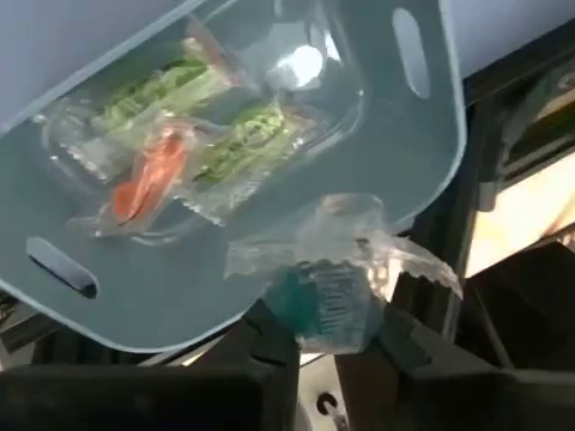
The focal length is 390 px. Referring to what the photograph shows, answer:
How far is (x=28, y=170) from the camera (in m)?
0.137

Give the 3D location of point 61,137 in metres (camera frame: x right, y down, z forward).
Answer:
(-0.081, -0.028, 0.138)

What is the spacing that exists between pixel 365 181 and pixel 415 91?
0.042 m

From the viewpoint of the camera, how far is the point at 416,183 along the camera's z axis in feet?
0.503

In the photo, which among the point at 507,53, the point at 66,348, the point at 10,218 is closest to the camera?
the point at 10,218

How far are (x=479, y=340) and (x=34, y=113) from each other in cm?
32.4

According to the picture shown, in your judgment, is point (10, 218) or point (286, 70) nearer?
point (10, 218)

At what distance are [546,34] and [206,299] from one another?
8.25 inches

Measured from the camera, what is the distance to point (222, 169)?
0.175 meters

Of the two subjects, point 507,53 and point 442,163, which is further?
point 507,53

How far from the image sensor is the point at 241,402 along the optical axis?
1.40 inches

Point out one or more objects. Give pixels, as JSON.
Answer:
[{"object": "clear tray", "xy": [76, 287]}, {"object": "small teal candy", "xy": [325, 299]}]

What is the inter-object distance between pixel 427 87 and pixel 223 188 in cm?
9.6

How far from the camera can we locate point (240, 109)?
0.526 ft

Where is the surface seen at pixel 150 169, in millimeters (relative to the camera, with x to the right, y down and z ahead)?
(-53, -18, 150)

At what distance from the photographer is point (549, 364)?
416 mm

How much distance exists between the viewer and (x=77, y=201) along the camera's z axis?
158 mm

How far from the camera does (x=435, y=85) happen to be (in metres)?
0.131
